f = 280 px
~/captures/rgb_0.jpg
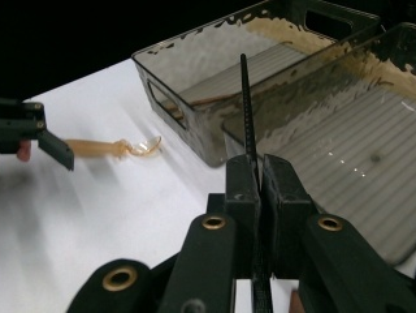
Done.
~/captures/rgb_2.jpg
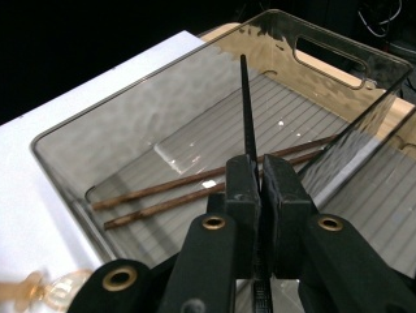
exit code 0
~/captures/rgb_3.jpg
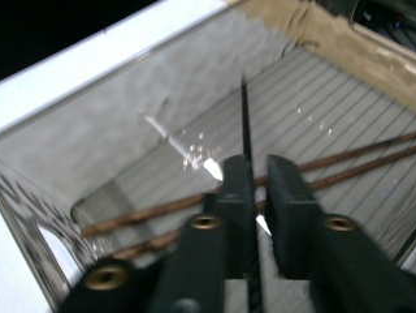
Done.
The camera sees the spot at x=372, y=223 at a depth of 16.9 cm.
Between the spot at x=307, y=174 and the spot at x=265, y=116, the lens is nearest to the spot at x=307, y=174.
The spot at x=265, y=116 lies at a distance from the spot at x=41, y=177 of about 15.7 cm.
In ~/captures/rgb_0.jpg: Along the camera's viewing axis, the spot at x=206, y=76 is 41.4 cm out.
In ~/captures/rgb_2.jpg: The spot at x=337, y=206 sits 22.7 cm from the camera.
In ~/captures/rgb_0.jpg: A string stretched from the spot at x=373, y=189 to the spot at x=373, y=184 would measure 0.6 cm.
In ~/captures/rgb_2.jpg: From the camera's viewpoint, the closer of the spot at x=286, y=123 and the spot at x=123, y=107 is the spot at x=123, y=107.
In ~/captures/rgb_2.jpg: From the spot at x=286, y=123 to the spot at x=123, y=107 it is 16.0 cm.
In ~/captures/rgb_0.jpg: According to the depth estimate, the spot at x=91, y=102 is 42.5 cm from the camera.
